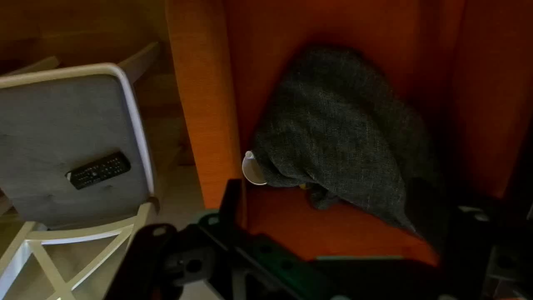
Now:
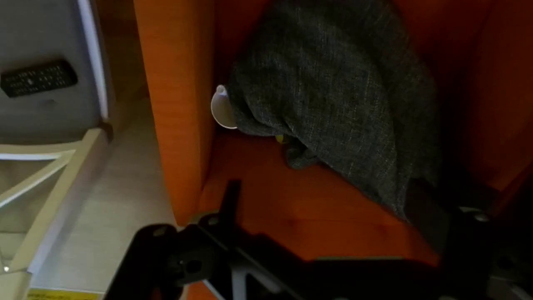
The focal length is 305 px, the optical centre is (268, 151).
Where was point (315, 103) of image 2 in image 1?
[328, 153]
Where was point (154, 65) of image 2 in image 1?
[200, 148]
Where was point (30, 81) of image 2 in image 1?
[94, 174]
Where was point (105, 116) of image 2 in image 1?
[151, 191]
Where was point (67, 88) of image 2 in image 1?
[123, 174]
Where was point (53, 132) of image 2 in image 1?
[111, 212]
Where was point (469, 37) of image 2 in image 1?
[443, 76]
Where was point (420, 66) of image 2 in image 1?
[407, 109]
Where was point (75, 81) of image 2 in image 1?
[129, 167]
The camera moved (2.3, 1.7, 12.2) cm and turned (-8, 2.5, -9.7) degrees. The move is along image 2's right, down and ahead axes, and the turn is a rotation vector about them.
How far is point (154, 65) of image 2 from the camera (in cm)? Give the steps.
In image 1: (200, 148)
Lens distortion: small
Corrected for the turn = (200, 148) rotated by (8, -2.5, 9.7) degrees = (190, 92)
Shift in x = 190 - 154 = 36 px
Pixels from centre = 190 - 268 = -78 px
Depth = (focal length · move right - pixels from centre · move ahead) / shift = (305 · 2.3 - (-78) · 12.2) / 36 = (701.5 - (-951.6)) / 36 = 1653.1 / 36 = 45.9 cm
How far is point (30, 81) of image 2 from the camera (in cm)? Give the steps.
In image 1: (94, 174)
Lens distortion: small
Corrected for the turn = (94, 174) rotated by (8, -2.5, 9.7) degrees = (77, 100)
Shift in x = 77 - 30 = 47 px
Pixels from centre = 77 - 268 = -191 px
Depth = (focal length · move right - pixels from centre · move ahead) / shift = (305 · 2.3 - (-191) · 12.2) / 47 = (701.5 - (-2330.2)) / 47 = 3031.7 / 47 = 64.5 cm
